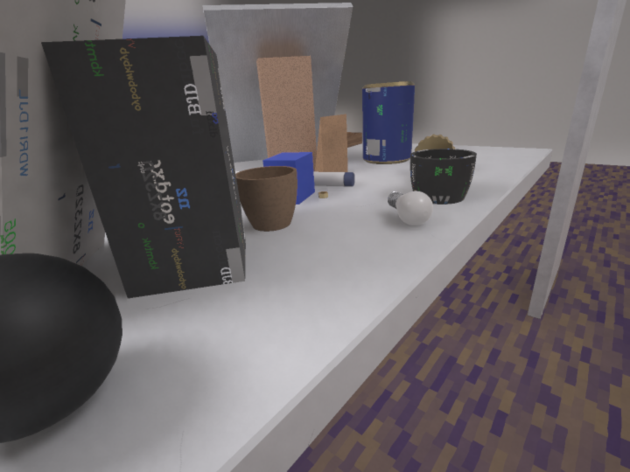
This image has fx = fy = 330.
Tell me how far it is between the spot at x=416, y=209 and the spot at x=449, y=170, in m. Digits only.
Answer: 0.069
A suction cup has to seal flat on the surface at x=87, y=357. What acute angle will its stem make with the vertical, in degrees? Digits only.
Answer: 90
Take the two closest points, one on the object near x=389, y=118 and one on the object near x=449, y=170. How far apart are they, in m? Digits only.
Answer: 0.143
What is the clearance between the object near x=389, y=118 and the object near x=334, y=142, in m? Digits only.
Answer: 0.057
